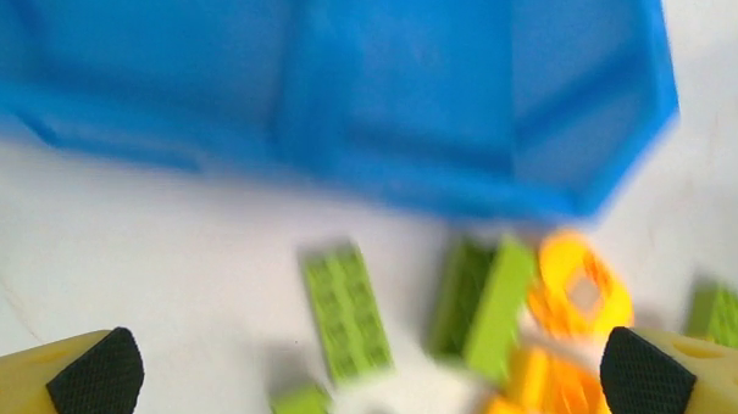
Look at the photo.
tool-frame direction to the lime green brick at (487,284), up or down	down
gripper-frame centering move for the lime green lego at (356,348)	left by 0.5 cm, down by 11.0 cm
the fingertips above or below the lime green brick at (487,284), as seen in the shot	below
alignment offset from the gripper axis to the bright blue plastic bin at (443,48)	right by 5.1 cm, up by 1.0 cm
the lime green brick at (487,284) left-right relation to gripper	right
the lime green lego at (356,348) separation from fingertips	15.4 cm
